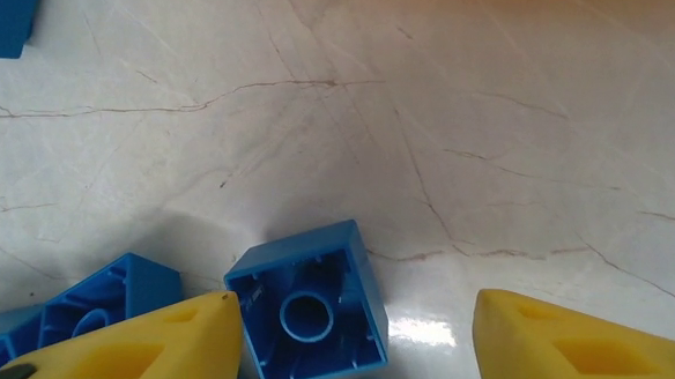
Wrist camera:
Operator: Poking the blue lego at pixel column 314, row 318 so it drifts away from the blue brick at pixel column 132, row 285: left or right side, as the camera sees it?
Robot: left
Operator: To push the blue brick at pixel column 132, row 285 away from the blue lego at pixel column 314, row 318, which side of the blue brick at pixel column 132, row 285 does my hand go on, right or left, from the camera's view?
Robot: right
